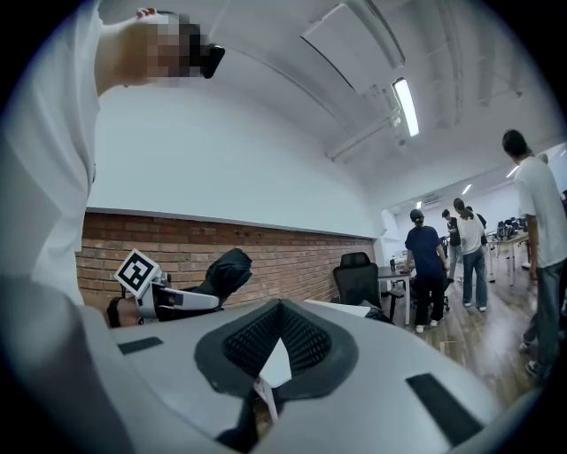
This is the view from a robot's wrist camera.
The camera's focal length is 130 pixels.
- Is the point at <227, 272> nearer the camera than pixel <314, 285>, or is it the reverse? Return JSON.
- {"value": "point at <227, 272>"}
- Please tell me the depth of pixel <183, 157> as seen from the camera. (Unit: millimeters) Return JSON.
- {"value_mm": 697}
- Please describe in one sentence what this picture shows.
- A wide-angle view from a gripper shows an indoor workspace with a partly brick wall, a person close to the camera on the left, and several people standing on the right.
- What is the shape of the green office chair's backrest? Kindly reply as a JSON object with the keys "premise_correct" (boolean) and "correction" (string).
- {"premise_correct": false, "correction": "The office chair in view is black, not green."}
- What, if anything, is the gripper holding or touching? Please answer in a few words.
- A thin, white, pointed object
